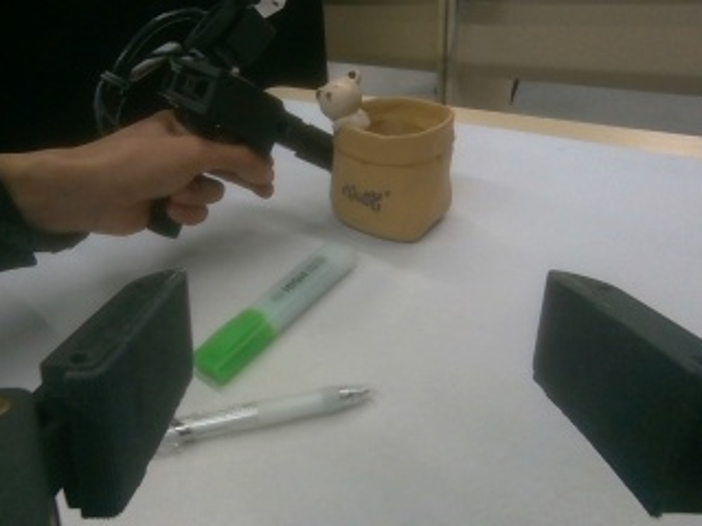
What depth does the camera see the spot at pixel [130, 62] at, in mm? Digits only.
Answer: 285
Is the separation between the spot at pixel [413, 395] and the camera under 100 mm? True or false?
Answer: false
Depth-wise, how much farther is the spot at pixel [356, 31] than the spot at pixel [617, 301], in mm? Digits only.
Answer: 1763
